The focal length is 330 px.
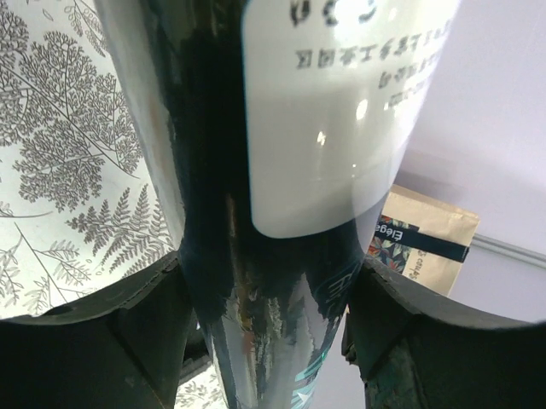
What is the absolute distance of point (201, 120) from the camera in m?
0.061

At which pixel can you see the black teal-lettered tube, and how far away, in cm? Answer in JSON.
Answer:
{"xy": [257, 170], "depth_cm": 6.6}

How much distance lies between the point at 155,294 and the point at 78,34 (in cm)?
20.2

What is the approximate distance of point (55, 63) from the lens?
20.5 cm

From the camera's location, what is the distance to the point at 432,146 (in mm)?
760

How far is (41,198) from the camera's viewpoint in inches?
8.78

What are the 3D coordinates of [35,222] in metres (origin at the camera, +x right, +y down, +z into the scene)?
(-0.163, 0.010, 0.224)

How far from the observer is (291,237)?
0.258 ft

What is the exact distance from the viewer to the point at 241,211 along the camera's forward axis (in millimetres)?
73

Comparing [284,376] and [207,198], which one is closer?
[207,198]

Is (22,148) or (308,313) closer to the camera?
(308,313)

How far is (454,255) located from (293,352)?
70.2 centimetres

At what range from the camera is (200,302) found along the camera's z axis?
10.7 centimetres

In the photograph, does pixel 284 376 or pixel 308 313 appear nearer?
pixel 308 313

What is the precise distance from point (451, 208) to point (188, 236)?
75.4 cm

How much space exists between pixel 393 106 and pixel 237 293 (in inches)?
2.44

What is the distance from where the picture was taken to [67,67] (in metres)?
0.211

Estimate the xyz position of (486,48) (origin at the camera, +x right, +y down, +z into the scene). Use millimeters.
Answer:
(341, -255, 527)
